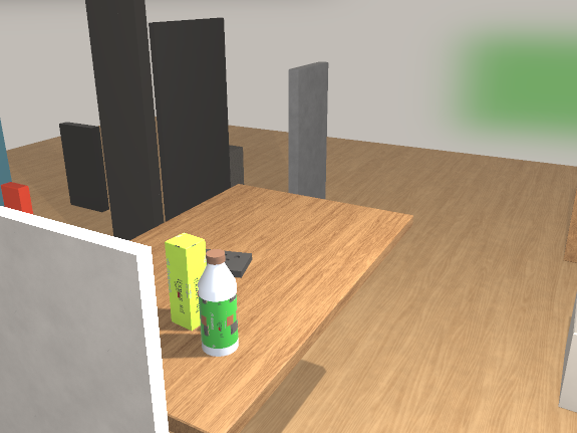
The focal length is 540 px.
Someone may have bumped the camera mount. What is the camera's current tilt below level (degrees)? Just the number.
22
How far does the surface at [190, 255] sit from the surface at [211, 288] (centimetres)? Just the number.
8.9
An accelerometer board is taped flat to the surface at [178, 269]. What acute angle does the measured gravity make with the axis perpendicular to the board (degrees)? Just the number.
90
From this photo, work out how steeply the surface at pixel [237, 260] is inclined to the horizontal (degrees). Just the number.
1
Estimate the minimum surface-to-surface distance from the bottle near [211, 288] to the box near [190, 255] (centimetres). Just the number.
3.7
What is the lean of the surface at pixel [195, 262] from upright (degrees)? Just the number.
0
